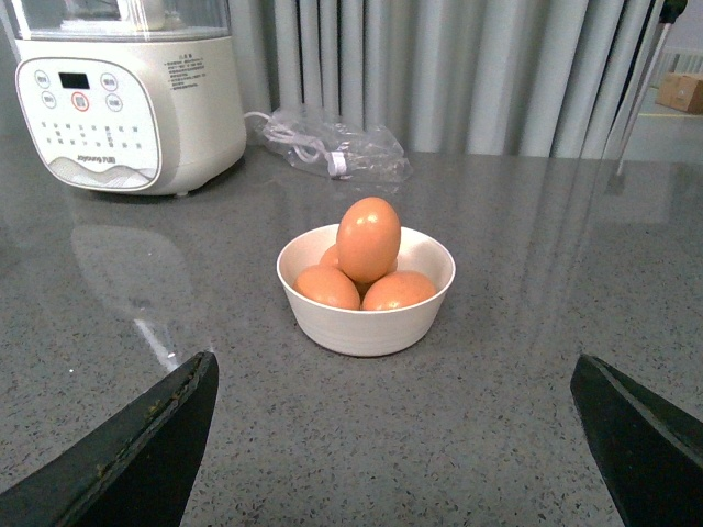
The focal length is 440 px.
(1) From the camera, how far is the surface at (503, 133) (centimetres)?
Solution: 67.2 centimetres
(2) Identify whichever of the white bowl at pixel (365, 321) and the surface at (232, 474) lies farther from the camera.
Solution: the white bowl at pixel (365, 321)
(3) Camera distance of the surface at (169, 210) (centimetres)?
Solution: 47.7 centimetres
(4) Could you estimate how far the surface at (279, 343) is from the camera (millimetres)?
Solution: 291 millimetres
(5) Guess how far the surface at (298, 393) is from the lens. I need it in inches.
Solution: 9.9 inches
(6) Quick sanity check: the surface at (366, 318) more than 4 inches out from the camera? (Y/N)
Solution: Y
